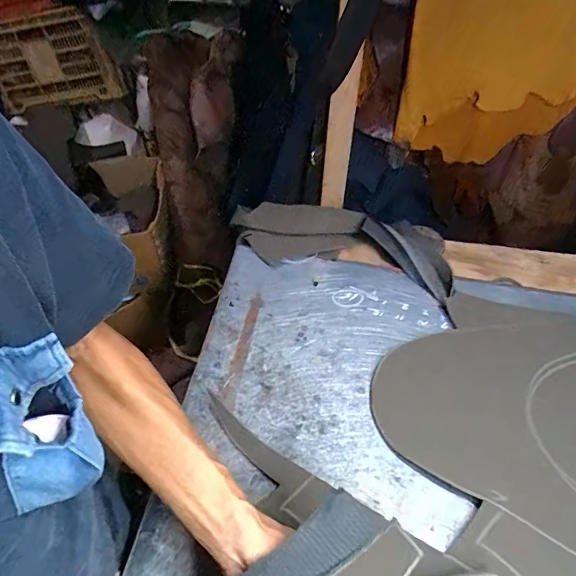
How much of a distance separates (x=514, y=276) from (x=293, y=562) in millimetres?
544

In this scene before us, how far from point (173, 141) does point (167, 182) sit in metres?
0.144

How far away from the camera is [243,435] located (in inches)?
19.58

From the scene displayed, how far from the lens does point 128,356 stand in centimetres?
39.7

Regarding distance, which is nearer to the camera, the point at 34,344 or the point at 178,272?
the point at 34,344

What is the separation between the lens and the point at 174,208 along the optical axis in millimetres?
1550

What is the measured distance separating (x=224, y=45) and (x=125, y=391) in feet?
4.324

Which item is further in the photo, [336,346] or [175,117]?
[175,117]

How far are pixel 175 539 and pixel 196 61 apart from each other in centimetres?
140.8

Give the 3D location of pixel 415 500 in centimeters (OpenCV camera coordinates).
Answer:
(13.7, 22.8, 46.7)

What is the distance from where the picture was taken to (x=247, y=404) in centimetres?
53.2

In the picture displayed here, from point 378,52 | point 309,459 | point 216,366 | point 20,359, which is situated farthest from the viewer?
point 378,52

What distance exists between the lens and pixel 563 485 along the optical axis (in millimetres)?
476

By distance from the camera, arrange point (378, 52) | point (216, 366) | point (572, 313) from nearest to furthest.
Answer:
point (216, 366), point (572, 313), point (378, 52)

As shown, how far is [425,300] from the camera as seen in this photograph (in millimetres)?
649

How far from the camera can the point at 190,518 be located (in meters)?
0.367

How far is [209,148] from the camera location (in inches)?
57.08

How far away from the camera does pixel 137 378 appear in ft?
1.280

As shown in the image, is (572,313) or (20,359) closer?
(20,359)

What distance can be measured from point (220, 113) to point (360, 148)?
0.473 metres

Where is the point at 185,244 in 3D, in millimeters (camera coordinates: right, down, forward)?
(-364, -154, 1546)

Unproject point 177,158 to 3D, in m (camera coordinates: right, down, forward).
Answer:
(-0.389, -0.457, 1.535)

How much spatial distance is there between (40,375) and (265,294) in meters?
0.410
